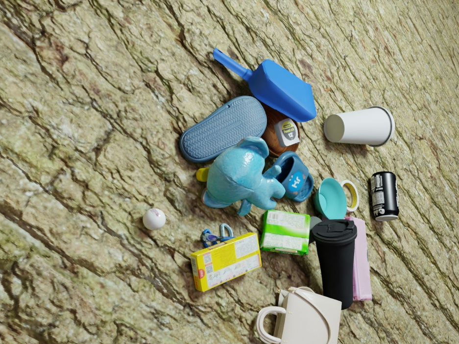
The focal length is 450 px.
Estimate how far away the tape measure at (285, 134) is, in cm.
106.8
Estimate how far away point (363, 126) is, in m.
1.30
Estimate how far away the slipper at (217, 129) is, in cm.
96.9
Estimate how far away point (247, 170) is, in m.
0.90
